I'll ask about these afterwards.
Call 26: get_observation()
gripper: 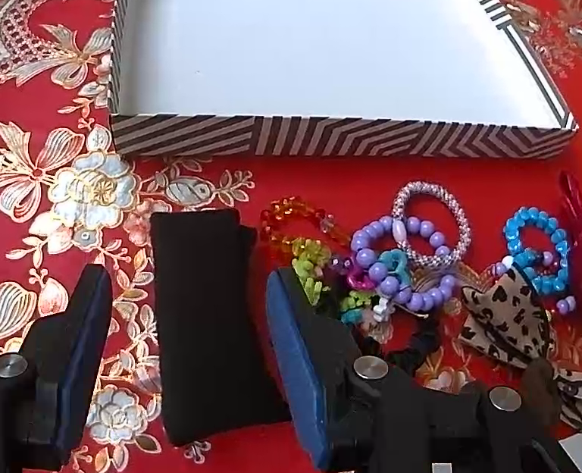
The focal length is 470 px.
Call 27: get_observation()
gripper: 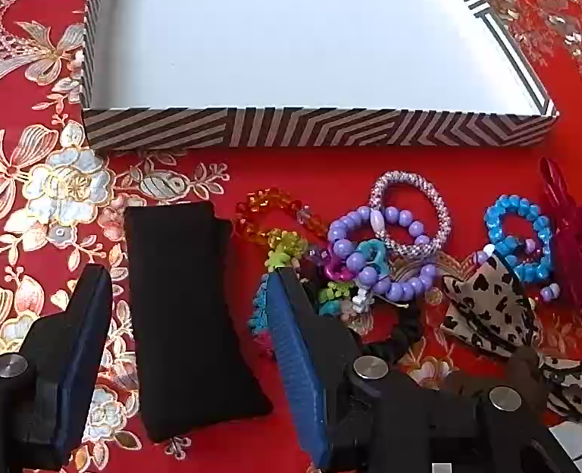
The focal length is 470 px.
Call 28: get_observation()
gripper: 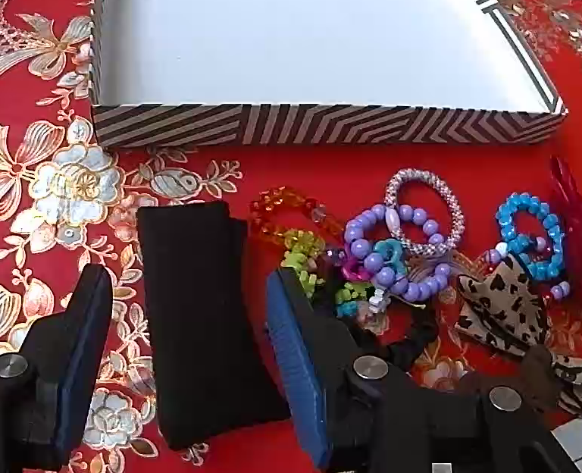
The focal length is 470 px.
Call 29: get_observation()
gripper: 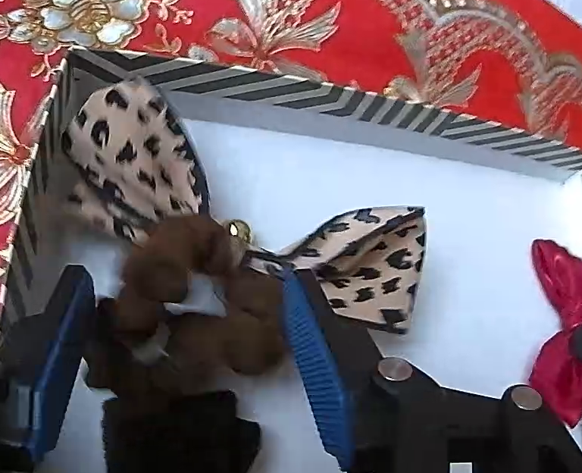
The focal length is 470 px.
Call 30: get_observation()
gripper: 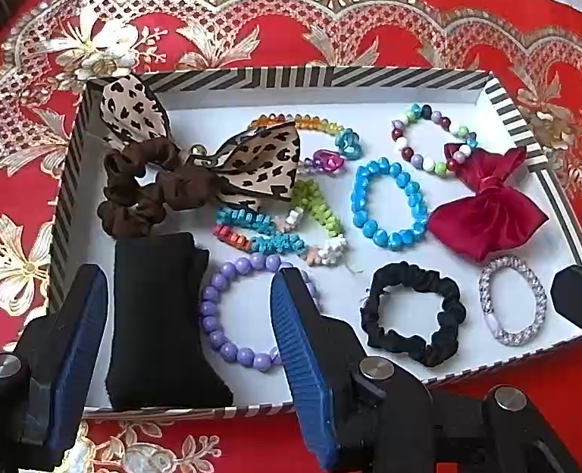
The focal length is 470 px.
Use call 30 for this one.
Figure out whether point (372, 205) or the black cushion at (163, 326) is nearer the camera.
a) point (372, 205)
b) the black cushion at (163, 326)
b
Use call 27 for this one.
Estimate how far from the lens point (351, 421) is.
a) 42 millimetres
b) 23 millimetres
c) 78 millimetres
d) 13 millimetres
c
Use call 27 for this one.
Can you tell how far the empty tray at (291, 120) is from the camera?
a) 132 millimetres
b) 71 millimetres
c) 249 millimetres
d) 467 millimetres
c
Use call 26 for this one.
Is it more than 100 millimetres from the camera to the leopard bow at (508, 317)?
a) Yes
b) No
a
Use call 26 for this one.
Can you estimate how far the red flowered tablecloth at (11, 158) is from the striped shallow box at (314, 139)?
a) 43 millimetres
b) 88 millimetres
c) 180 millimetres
c
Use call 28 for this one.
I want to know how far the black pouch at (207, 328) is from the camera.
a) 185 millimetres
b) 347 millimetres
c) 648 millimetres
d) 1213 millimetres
a
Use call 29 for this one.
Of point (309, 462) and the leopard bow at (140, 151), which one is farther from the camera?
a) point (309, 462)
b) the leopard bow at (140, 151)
a
